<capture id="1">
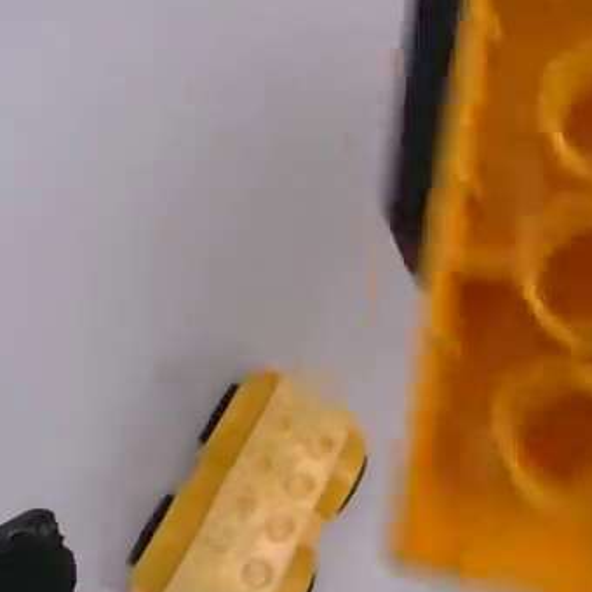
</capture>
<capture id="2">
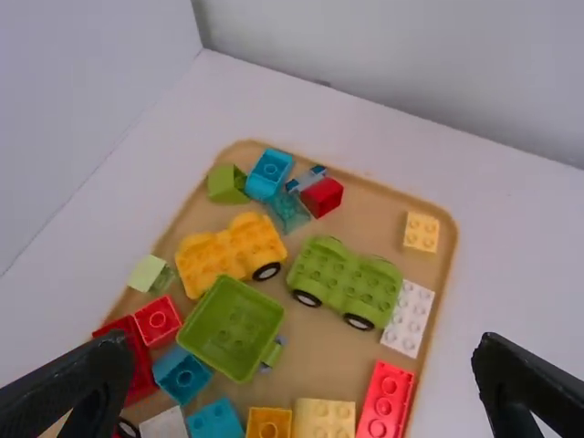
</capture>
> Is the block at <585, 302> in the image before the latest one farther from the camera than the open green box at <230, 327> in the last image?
no
